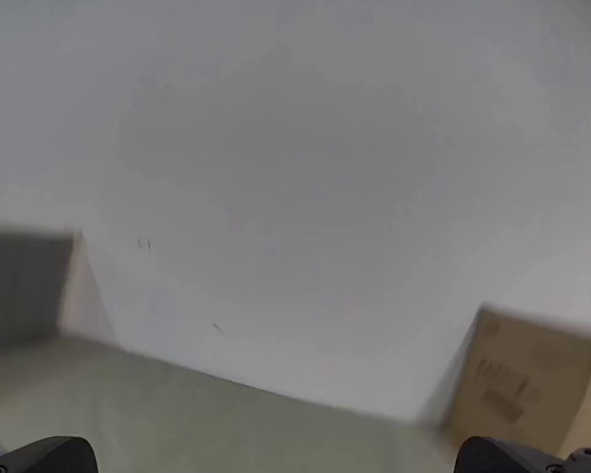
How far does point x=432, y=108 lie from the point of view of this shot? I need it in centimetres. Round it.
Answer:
123 cm
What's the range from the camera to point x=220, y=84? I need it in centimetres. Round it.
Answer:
121 cm
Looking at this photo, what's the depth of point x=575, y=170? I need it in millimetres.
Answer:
1231 mm
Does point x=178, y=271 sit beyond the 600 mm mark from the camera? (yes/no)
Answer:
yes
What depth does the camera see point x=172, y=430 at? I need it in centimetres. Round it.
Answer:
66 cm
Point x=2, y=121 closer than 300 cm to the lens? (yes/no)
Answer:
yes
